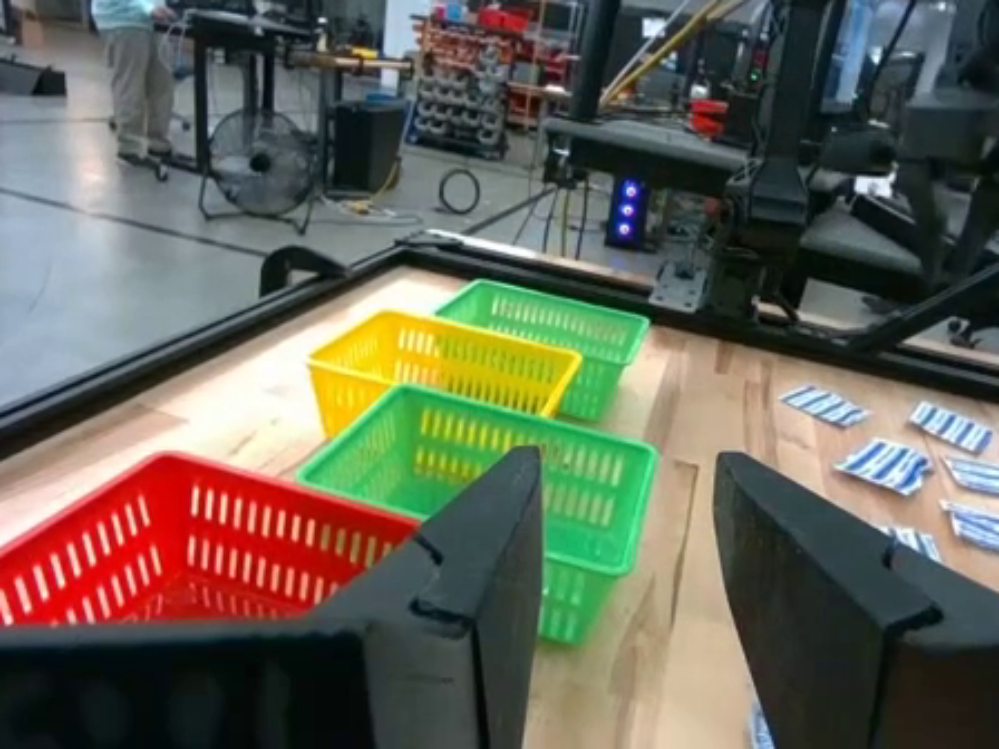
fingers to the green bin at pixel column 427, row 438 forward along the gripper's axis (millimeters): 290
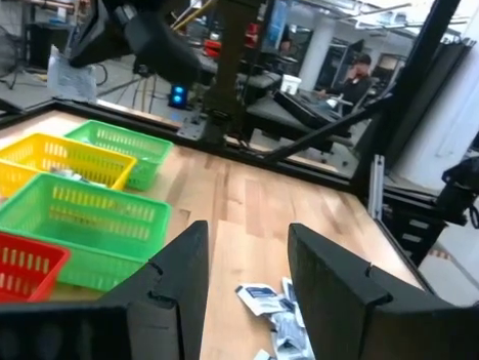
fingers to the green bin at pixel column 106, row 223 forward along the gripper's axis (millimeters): 266
